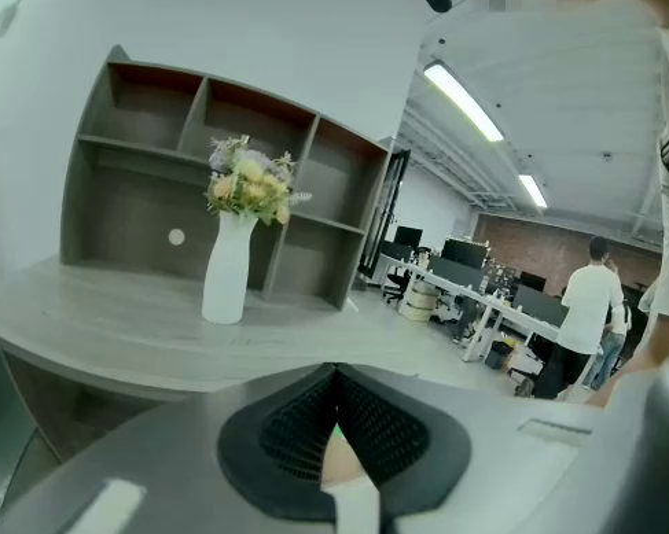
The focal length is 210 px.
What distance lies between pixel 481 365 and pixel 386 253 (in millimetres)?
2140

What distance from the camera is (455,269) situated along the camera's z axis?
2.267 metres

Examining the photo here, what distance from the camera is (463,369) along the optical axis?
1763mm

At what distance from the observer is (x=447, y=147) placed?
8.437 feet

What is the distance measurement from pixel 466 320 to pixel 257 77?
302.2 centimetres

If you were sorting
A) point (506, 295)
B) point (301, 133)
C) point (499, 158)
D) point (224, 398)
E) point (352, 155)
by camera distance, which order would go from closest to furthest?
point (224, 398), point (301, 133), point (352, 155), point (506, 295), point (499, 158)

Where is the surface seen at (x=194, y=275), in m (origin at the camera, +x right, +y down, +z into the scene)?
(-0.430, 0.027, 0.565)

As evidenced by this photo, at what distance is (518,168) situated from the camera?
231.4 cm

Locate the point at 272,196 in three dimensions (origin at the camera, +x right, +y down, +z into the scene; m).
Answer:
(-0.119, -0.135, 0.377)

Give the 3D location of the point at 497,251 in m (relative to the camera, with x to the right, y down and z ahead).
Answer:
(3.620, -0.317, 3.888)

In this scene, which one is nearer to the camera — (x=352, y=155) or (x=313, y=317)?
(x=313, y=317)

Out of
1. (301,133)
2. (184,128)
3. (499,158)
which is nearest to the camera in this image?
(184,128)

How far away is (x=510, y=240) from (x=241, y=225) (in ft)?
17.016

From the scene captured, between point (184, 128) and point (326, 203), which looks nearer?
point (184, 128)

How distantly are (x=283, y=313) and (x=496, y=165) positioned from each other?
3.849 meters

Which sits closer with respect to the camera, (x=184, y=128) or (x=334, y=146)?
(x=184, y=128)

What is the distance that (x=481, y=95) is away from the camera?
1.491 meters

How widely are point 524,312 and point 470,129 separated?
2.282 metres

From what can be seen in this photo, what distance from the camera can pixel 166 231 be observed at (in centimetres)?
50.0

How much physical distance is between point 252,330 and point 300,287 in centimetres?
31.8

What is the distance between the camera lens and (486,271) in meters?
2.041

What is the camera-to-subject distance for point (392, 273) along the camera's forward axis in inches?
138.21

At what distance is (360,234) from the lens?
0.652 meters
